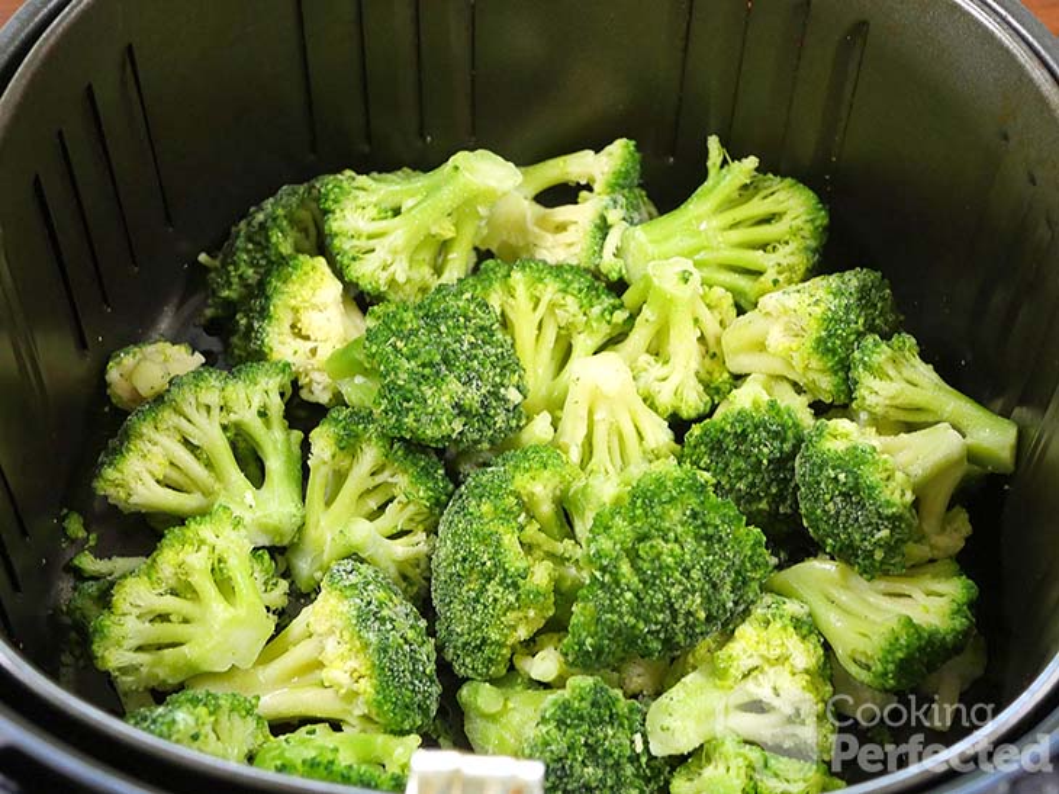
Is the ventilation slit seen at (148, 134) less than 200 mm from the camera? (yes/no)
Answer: no
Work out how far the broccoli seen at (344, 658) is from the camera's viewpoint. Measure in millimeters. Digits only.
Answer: 418
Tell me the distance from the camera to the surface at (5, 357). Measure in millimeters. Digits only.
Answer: 430
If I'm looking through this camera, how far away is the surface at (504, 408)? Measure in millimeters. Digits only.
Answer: 450
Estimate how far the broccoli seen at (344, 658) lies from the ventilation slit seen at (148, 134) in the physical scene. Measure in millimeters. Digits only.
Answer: 148
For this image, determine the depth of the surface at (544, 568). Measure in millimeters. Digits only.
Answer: 430
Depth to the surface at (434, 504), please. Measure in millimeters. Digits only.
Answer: 450
